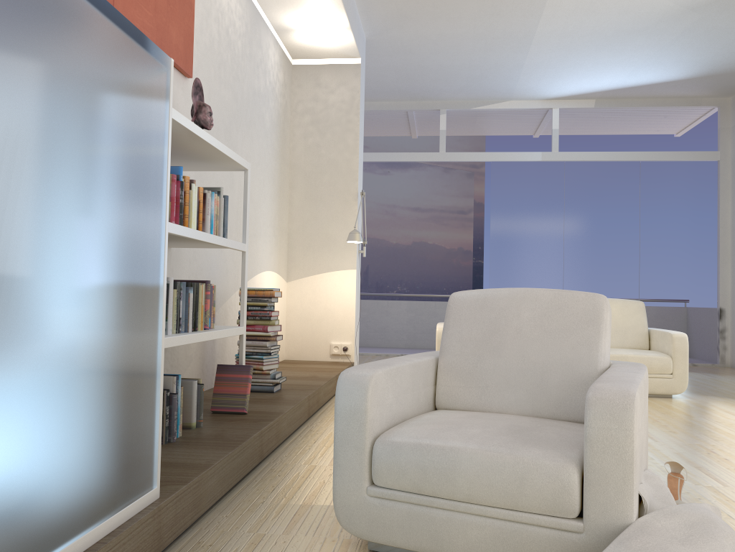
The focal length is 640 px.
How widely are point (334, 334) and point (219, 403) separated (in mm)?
2973

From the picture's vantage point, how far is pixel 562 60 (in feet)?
24.0

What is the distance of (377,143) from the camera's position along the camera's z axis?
48.7 feet

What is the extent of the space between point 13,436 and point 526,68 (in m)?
7.37

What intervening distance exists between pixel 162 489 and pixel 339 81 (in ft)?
16.9

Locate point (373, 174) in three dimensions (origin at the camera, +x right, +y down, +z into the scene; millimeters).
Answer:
(137, -2272, 14241)

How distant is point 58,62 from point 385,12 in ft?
17.3

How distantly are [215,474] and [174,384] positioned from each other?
1.78 ft

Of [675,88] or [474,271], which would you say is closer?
[675,88]

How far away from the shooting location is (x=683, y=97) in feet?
28.0

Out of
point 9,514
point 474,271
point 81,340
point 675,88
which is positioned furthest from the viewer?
point 474,271

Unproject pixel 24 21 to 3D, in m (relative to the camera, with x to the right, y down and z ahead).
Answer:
(-0.71, -0.53, 1.32)

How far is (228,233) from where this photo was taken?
467 centimetres

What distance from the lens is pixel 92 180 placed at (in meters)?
1.59

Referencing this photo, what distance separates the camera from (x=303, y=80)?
653 cm

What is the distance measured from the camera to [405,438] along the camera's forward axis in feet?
6.55

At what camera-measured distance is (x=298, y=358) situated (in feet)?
21.1

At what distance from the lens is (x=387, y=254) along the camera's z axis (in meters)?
14.4

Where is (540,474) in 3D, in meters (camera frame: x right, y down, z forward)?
(0.48, 0.55, 1.77)

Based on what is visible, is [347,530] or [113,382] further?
[347,530]

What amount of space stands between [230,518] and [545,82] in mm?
7203

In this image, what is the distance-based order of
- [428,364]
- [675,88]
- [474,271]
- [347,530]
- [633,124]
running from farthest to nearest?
1. [474,271]
2. [633,124]
3. [675,88]
4. [428,364]
5. [347,530]

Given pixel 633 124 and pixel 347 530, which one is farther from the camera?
pixel 633 124
